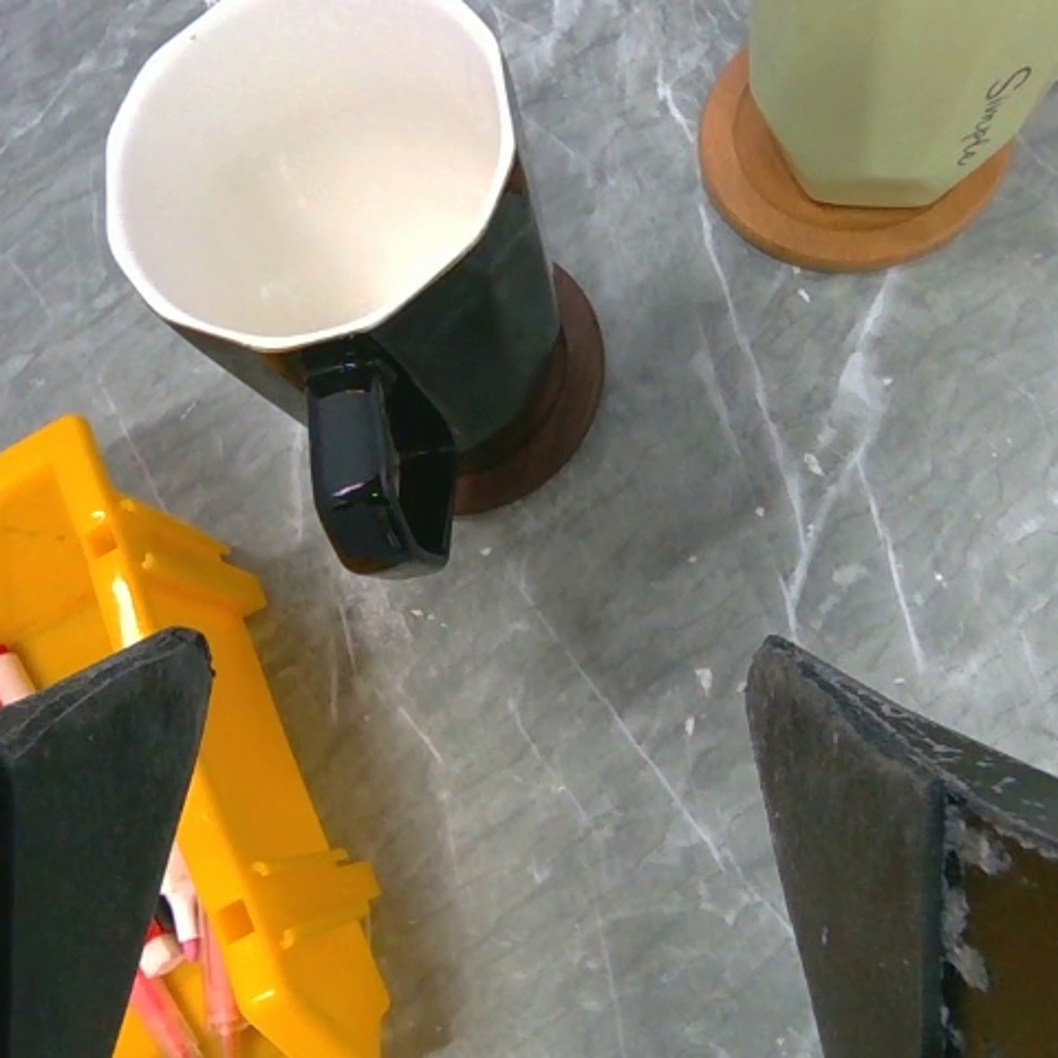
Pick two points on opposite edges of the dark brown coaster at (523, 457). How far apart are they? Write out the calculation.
True size ≈ 6.8 cm
Edge pixels: (495, 507), (591, 306)
Size in the image = √((591 - 495)² + (507 - 306)²) = 223 px
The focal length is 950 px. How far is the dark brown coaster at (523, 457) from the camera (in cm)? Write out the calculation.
Depth = focal length · true size / size in the image = 950 · 6.8 / 223 = 29.0 cm
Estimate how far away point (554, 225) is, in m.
0.301
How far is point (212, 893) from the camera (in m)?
0.190
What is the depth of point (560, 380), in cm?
27.3
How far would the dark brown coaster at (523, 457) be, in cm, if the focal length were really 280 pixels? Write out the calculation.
Depth = focal length · true size / size in the image = 280 · 6.8 / 223 = 8.5 cm
